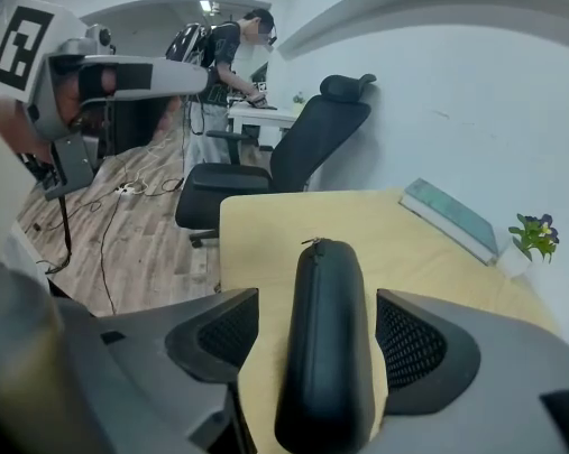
<question>i need the depth for the spot at pixel 292,204
Give it in centimetres. A rough figure will do. Format: JSON</question>
<answer>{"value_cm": 29}</answer>
<question>Which one is closer up, the spot at pixel 251,281 or the spot at pixel 186,288? Format: JSON</question>
<answer>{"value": "spot at pixel 251,281"}</answer>
<question>Need depth of the spot at pixel 280,286 from the camera. Give it in centimetres. A rough figure will do. Format: JSON</question>
<answer>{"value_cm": 18}</answer>
<question>Which has the larger distance to the camera, the spot at pixel 409,277 or the spot at pixel 359,202? Format: JSON</question>
<answer>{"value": "spot at pixel 359,202"}</answer>
<question>Depth of the spot at pixel 264,52 from the viewer, in centimetres? A rough figure will do. Format: JSON</question>
<answer>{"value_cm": 252}</answer>
